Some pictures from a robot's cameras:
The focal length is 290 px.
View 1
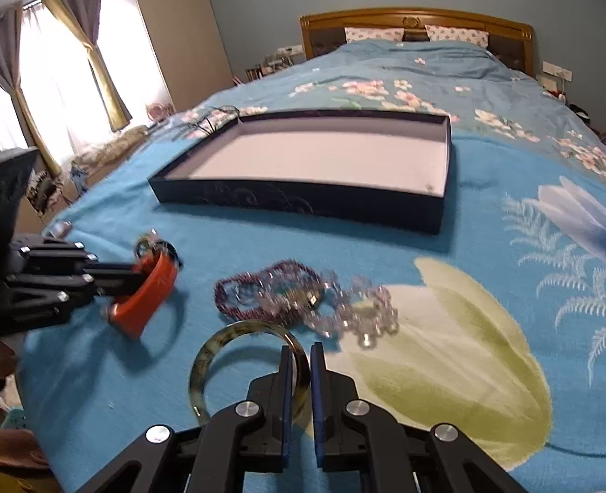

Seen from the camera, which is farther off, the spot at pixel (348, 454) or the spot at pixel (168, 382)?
The spot at pixel (168, 382) sits farther back.
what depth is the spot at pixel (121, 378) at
That's 14.0 cm.
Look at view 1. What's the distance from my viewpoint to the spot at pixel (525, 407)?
Around 8.5 cm.
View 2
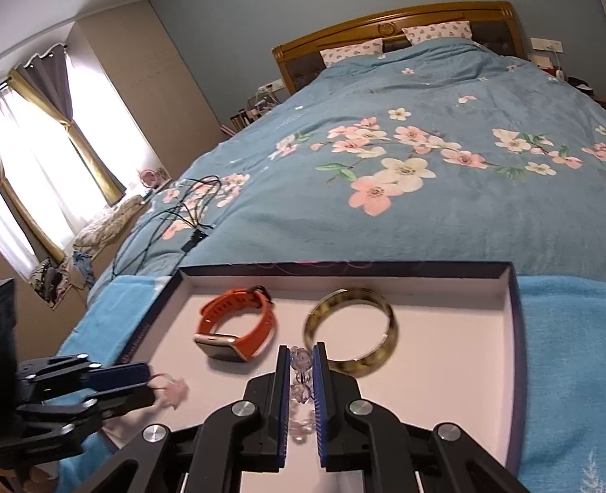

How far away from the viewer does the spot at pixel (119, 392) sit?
14.2 cm or so.
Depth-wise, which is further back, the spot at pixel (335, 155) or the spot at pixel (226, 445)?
The spot at pixel (335, 155) is more distant.
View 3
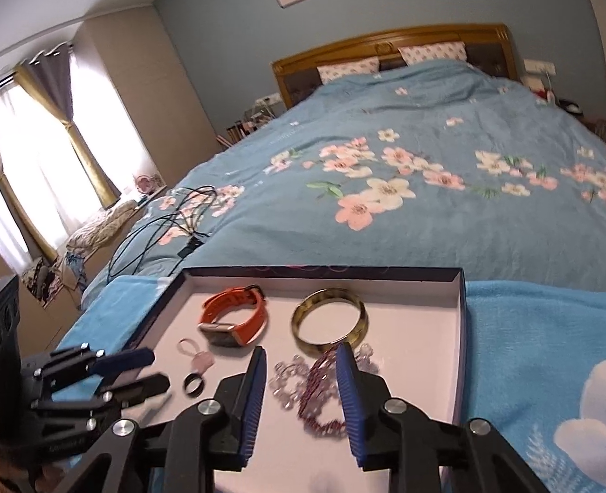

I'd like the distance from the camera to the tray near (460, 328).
16.0 cm, roughly.
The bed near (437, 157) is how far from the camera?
Roughly 61.6 cm from the viewpoint.
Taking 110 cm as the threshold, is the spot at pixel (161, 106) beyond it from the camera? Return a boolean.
true
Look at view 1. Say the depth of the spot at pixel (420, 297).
That's 14.7 cm.
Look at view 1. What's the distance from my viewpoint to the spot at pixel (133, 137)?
Approximately 191.1 cm.
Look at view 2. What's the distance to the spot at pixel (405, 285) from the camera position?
The spot at pixel (405, 285) sits about 17.7 cm away.
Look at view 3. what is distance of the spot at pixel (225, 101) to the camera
Around 246.2 cm.
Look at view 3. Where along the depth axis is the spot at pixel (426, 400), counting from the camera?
Around 14.8 cm.
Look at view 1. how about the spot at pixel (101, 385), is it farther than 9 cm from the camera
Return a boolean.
true
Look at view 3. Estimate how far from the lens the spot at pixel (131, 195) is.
The depth is 221.7 cm.
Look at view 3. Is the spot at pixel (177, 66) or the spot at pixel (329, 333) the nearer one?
It looks like the spot at pixel (329, 333) is nearer.
